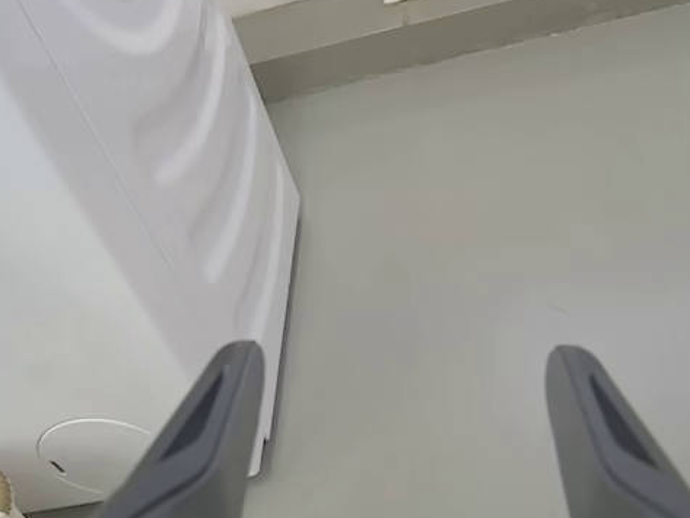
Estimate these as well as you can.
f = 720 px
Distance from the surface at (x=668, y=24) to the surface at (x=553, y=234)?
Roughly 0.480 m in a straight line.
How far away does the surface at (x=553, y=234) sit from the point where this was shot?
Somewhere near 0.743 m.
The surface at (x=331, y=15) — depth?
It's about 1.213 m away.
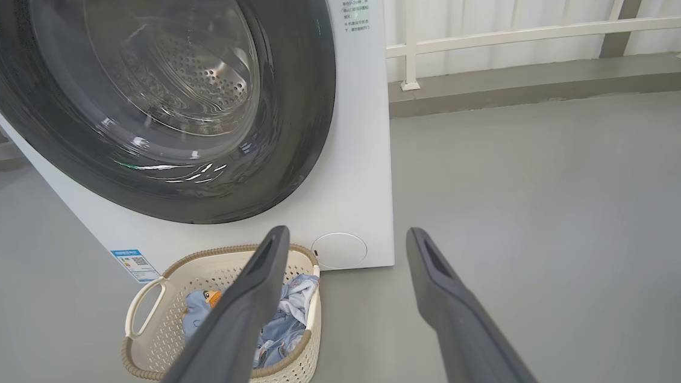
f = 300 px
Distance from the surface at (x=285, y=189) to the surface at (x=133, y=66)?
Roughly 0.282 m in a straight line.
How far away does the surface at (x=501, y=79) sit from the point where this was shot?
Somewhere near 1.163 m.
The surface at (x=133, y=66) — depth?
It's about 0.417 m away.
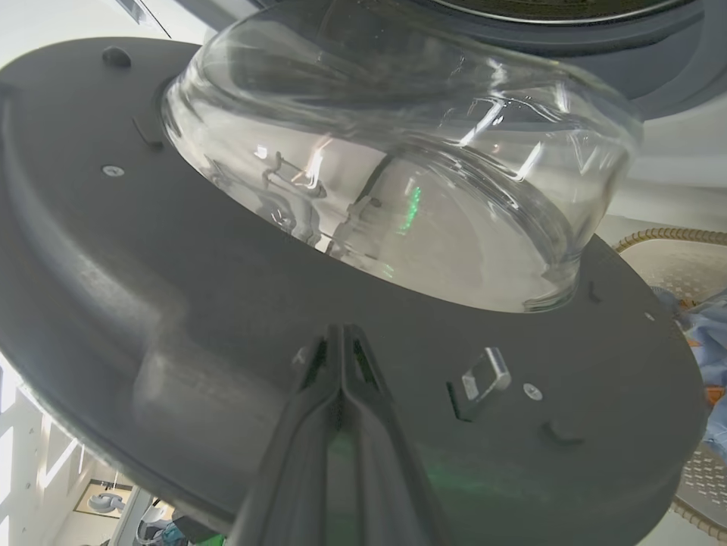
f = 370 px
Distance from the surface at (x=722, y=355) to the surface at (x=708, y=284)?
Roughly 0.106 m in a straight line.
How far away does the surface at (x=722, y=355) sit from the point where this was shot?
Somewhere near 0.366 m.
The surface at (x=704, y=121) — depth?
It's about 0.229 m away.
